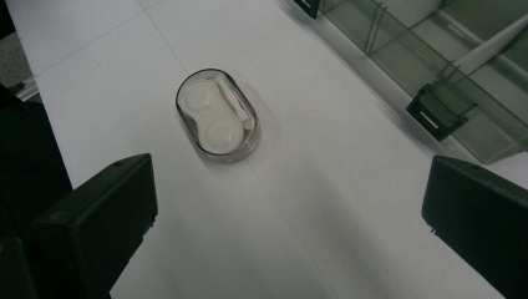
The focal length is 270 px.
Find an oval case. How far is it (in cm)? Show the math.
Location: (218, 116)
Edge pixels: (190, 76), (244, 157)
Span in pixels = √((244 - 190)² + (157 - 76)²) = 97 px
True span ≈ 6.4 cm
Depth = focal length × true span / span in pixels = 270 × 6.4 / 97 = 17.8 cm
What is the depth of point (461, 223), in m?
0.077
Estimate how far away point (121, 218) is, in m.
0.070
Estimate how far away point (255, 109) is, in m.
0.182
